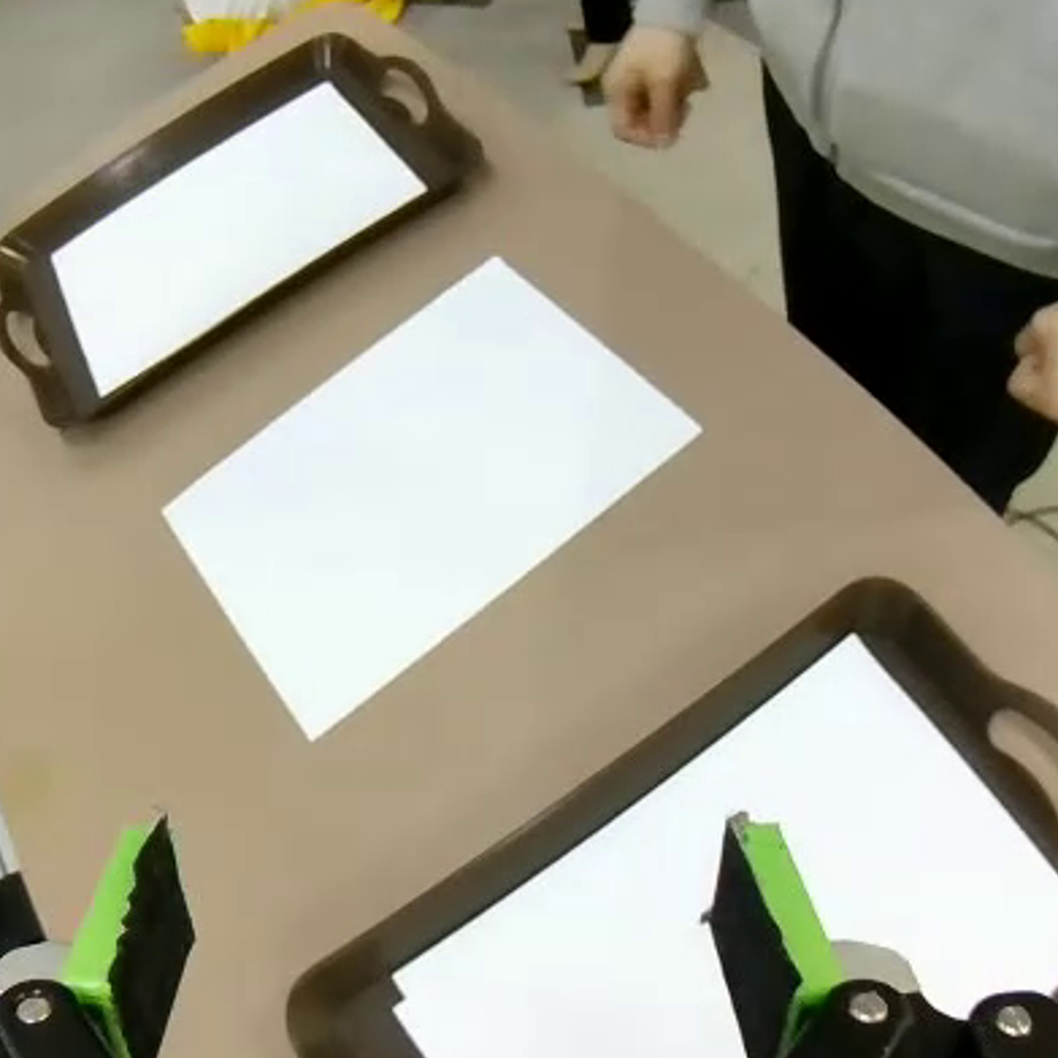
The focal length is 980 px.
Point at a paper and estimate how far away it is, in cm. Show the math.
Location: (372, 520)
Edges: (236, 626), (599, 343)
Size in the image = sqrt((599 - 236)**2 + (626 - 343)**2) = 460 px
True size ~ 29.2 cm
Distance from the camera = focal length * true size / size in the image = 980 * 29.2 / 460 = 62.2 cm
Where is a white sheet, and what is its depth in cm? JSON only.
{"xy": [569, 1016], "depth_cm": 43.9}
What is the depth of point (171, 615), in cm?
60.9
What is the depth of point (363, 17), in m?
0.87
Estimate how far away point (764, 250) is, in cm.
171.3
